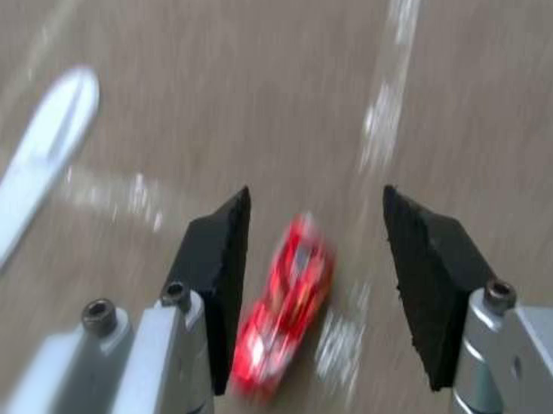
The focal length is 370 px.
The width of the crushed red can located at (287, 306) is 0.058 metres.
